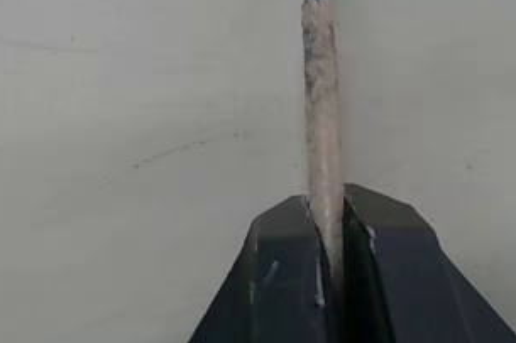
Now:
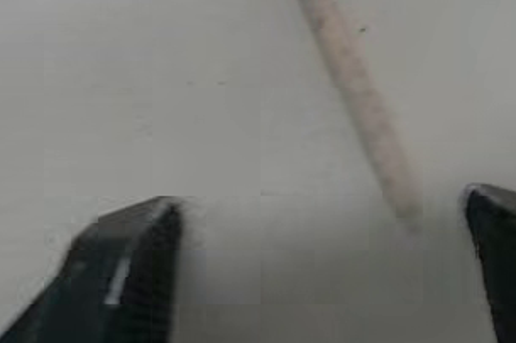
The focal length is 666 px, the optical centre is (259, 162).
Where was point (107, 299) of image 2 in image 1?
on the gripper
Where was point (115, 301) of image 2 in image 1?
on the gripper
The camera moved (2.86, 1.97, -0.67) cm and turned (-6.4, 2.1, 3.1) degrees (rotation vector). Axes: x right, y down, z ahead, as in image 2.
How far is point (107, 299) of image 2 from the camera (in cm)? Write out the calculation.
Same point in image 1: it moves with the camera, so can't triangulate
Depth ≈ 6.8 cm
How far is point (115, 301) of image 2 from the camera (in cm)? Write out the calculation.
Same point in image 1: it moves with the camera, so can't triangulate
Depth ≈ 6.9 cm
